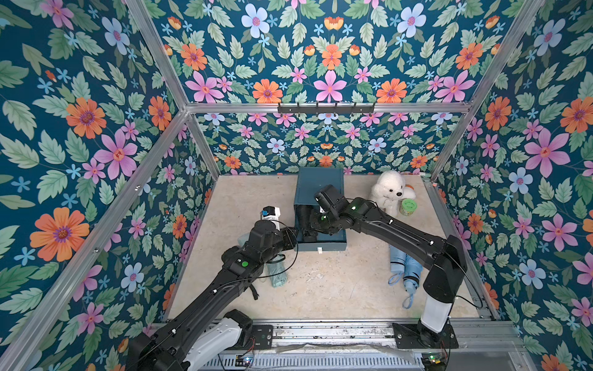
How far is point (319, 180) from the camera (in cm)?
89.9
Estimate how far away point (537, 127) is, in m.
0.69
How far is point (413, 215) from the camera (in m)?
1.06
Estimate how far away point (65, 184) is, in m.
0.52
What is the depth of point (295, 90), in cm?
90.3
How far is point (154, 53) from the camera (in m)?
0.78
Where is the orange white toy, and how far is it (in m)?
(409, 193), 1.093 m
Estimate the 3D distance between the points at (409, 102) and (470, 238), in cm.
64.2
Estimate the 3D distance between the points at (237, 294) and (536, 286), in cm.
88.3
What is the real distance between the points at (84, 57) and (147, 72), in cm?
21.3
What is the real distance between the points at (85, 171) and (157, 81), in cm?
43.4
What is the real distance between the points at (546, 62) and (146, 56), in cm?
124.9
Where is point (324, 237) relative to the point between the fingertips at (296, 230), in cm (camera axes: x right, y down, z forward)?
9.9, 3.3, 4.0
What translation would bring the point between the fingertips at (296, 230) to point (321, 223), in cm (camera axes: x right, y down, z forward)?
8.4, -3.3, -8.7
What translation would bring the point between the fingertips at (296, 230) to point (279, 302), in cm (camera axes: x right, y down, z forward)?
-6.5, 26.9, 3.7
